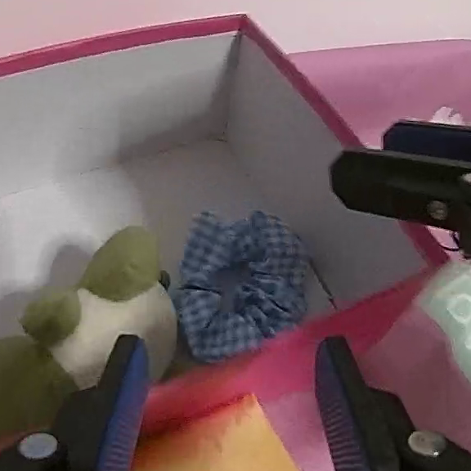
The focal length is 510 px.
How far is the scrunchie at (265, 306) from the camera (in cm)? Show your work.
Physical size: about 6.3 cm
Edge pixels: (180, 286), (303, 288)
Size in pixels = sqrt((303 - 180)^2 + (288 - 286)^2) = 123 px
Depth = focal length * physical size / size in pixels = 510 * 6.3 / 123 = 26.1 cm
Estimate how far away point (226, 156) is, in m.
0.322
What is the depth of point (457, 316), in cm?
26.2
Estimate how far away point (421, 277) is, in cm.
17.7
